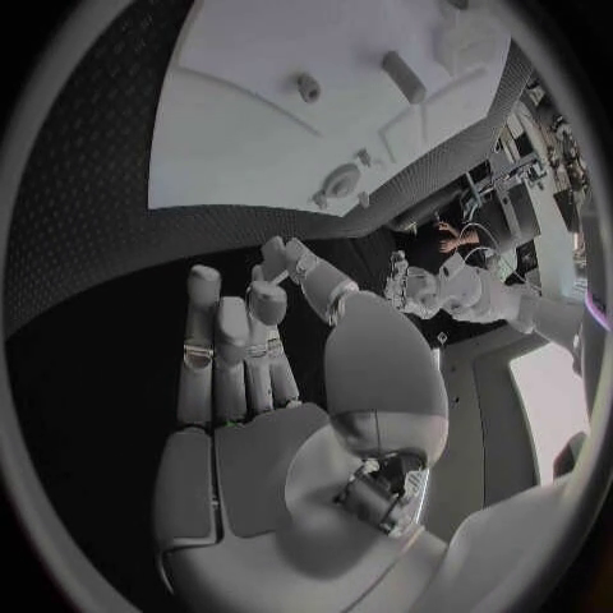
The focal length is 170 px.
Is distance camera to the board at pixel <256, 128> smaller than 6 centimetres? no
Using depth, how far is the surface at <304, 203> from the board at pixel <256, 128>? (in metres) about 0.17 metres
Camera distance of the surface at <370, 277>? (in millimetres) about 1593 millimetres
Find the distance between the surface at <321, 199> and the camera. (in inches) about 10 inches
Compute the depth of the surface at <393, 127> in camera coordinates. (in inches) about 6 inches
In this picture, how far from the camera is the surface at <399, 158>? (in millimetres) about 226 millimetres
